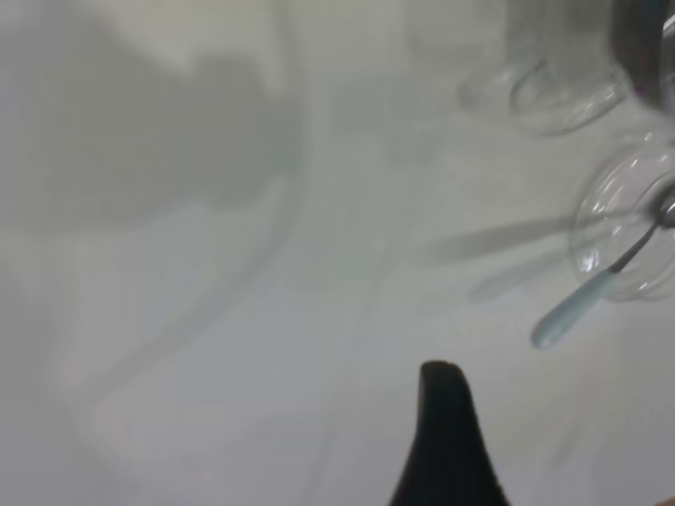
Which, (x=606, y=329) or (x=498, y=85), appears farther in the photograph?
(x=606, y=329)

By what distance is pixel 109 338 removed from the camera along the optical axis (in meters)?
0.268

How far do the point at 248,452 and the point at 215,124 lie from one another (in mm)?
163

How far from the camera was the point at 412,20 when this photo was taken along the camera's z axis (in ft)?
0.857

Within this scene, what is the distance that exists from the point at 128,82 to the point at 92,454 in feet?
0.534

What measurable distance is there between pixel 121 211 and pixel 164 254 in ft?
0.081

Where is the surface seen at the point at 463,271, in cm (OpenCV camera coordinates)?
(6.0, 0.5, 32.5)

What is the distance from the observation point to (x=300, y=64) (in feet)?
0.824

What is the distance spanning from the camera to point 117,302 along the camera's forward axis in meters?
0.263

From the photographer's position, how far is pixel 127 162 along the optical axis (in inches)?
9.51

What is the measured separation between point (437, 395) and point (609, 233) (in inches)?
10.93

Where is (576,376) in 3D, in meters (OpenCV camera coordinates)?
(0.139, 0.070, 0.390)

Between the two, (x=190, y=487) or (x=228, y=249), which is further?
(x=190, y=487)

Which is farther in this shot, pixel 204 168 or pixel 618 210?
pixel 618 210

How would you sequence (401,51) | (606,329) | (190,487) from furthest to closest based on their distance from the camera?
(606,329) > (190,487) > (401,51)

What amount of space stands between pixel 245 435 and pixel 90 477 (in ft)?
0.231

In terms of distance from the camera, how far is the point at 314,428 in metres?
0.330

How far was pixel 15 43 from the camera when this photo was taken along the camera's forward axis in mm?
212

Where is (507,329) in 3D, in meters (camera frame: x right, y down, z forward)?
(0.089, 0.038, 0.353)

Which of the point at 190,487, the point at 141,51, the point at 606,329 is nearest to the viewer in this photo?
the point at 141,51

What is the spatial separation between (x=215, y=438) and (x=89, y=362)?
0.240ft

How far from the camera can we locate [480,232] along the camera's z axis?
319mm

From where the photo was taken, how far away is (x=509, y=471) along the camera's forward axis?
1.316 ft
